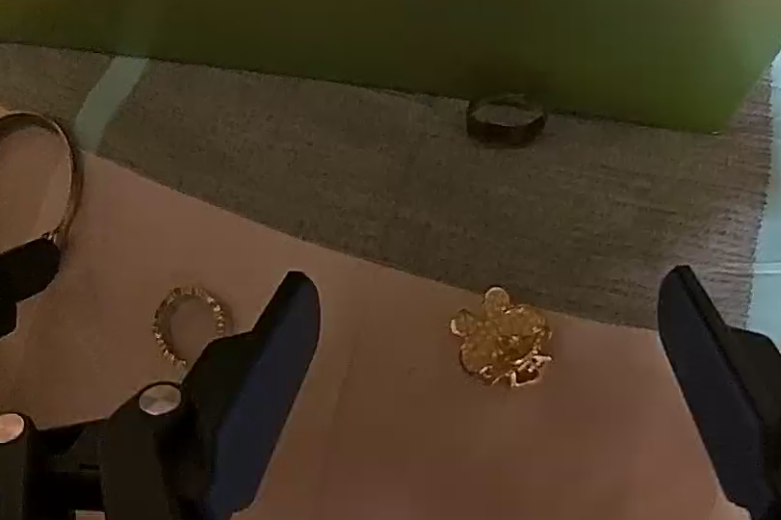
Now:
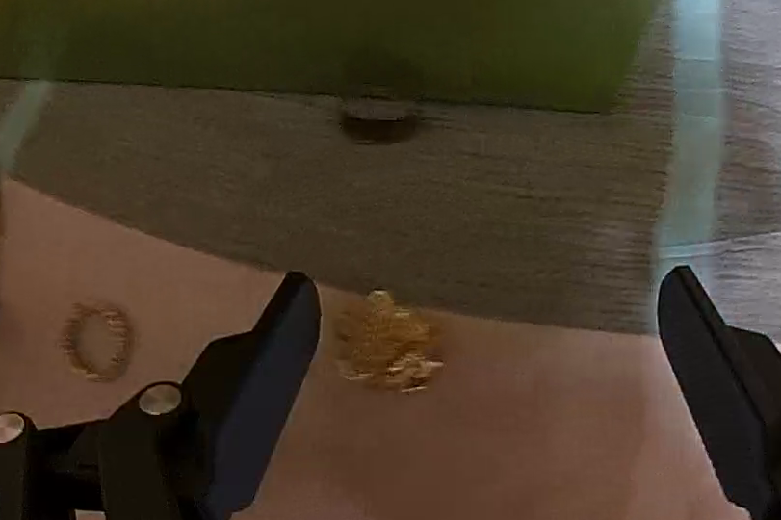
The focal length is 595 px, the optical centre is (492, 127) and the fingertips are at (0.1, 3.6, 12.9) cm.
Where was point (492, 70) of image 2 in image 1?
[624, 86]
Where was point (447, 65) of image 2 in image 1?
[573, 78]
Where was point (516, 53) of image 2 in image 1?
[651, 71]
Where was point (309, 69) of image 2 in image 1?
[434, 71]
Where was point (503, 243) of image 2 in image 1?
[617, 250]
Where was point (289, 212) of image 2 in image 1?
[404, 208]
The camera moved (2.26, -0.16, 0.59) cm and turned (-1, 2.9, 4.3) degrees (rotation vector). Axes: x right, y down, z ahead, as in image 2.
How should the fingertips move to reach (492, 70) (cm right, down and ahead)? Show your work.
Match in image 1: (624, 86)
Lens distortion: small
Corrected for the turn = (624, 86) rotated by (1, -2.9, -4.3) degrees = (589, 67)
Parallax in x = 589 - 492 = 97 px
Pixels from centre = 589 - 492 = 97 px
Depth = (focal length * move right - pixels from centre * move ahead) / parallax = (595 * 2.26 - 97 * 0.59) / 97 = (1344.7 - 57.23) / 97 = 1287.47 / 97 = 13.3 cm
Right of the camera = (x - centre x) * depth / focal length = (492 - 492) * 13.3 / 595 = 0.0 cm
Down from the camera = (y - centre y) * depth / focal length = (70 - 127) * 13.3 / 595 = -1.3 cm
Offset = (right, down, depth) - fingertips = (0.0, -1.3, 13.3) - (0.1, 3.6, 12.9) = (-0.1, -4.9, 0.4) cm
Between the fingers? no
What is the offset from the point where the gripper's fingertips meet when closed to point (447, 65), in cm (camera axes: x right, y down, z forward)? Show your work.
Match in image 1: (573, 78)
Lens distortion: small
Corrected for the turn = (573, 78) rotated by (1, -2.9, -4.3) degrees = (538, 63)
Parallax in x = 538 - 447 = 91 px
Pixels from centre = 538 - 492 = 46 px
Depth = (focal length * move right - pixels from centre * move ahead) / parallax = (595 * 2.26 - 46 * 0.59) / 91 = (1344.7 - 27.14) / 91 = 1317.56 / 91 = 14.5 cm
Right of the camera = (x - centre x) * depth / focal length = (447 - 492) * 14.5 / 595 = -1.1 cm
Down from the camera = (y - centre y) * depth / focal length = (65 - 127) * 14.5 / 595 = -1.5 cm
Offset = (right, down, depth) - fingertips = (-1.1, -1.5, 14.5) - (0.1, 3.6, 12.9) = (-1.2, -5.1, 1.6) cm
Between the fingers? no
